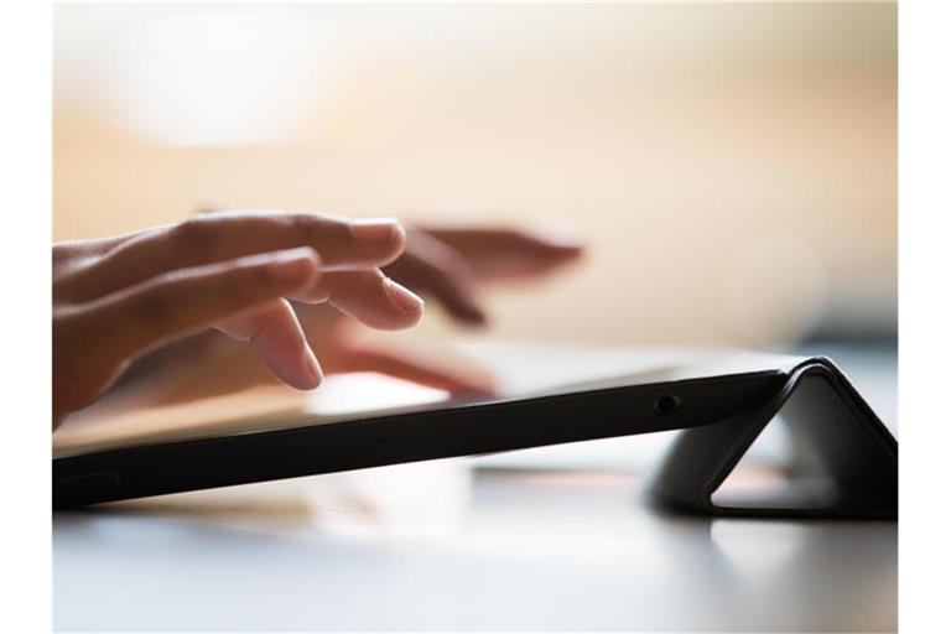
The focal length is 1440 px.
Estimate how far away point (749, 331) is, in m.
0.43
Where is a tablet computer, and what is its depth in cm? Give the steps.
Position in the image: (388, 425)
Edge pixels: (53, 462), (796, 363)
Apparent size = sqrt((796 - 53)^2 + (462 - 363)^2) = 750 px
Physical size: about 17.1 cm
Depth = focal length * physical size / apparent size = 1440 * 17.1 / 750 = 32.8 cm
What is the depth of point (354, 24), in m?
0.42
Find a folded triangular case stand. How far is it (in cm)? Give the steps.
Position in the image: (816, 467)
Edge pixels: (653, 477), (895, 442)
Apparent size = sqrt((895 - 653)^2 + (477 - 442)^2) = 245 px
Physical size: about 5.7 cm
Depth = focal length * physical size / apparent size = 1440 * 5.7 / 245 = 33.5 cm
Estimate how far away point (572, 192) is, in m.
0.43
